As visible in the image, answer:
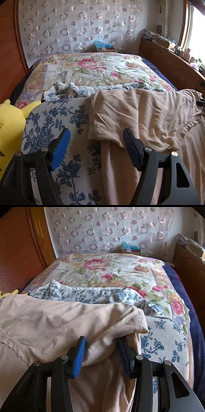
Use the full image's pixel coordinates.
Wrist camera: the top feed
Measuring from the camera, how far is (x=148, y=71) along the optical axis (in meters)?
0.965

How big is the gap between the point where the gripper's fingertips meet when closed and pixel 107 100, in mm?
64

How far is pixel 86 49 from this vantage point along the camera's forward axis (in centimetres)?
164.5

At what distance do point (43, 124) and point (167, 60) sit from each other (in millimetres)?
1814

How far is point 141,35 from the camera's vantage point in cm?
163.3

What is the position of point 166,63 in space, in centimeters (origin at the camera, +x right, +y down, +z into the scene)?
(108.9, -66.6, 131.5)

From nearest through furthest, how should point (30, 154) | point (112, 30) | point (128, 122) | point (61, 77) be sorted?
point (30, 154), point (128, 122), point (61, 77), point (112, 30)

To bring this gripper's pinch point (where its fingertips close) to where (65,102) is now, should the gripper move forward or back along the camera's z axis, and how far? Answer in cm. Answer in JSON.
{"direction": "forward", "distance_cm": 5.8}

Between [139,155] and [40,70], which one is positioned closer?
[139,155]

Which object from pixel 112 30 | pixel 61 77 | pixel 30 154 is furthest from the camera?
pixel 112 30

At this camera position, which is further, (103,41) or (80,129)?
(103,41)

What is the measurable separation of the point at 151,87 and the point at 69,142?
2.294ft

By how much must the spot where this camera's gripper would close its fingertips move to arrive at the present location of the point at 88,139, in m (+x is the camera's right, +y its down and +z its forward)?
(-0.012, 0.015, 0.008)

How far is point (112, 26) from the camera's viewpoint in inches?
56.44

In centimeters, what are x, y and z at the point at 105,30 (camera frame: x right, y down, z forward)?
(6.9, -135.2, 146.4)

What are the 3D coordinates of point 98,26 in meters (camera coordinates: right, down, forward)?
(-0.038, -1.388, 1.385)

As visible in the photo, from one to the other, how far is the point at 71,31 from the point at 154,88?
5.240ft

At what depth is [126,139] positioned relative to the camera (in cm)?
9.8

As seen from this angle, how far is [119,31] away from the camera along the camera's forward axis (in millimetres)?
1520

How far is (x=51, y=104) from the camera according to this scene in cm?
18.3

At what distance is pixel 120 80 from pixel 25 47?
1818 mm

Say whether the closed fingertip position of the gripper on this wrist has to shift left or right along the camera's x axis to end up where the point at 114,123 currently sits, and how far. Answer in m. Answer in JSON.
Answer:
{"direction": "right", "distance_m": 0.026}

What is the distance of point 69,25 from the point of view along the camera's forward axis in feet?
4.018

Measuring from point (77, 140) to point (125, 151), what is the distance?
72 mm

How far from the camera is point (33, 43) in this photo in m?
1.190

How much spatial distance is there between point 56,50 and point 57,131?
1828 millimetres
